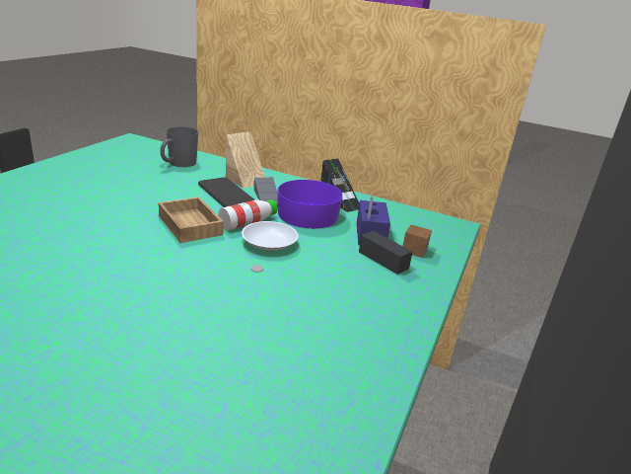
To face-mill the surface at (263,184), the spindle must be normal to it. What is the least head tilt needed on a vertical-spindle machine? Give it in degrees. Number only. 20
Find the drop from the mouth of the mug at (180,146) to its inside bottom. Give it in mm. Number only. 76
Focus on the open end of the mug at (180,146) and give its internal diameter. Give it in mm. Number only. 70
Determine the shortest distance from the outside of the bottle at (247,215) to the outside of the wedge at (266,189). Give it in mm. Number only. 49
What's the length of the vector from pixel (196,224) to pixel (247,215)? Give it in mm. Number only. 100
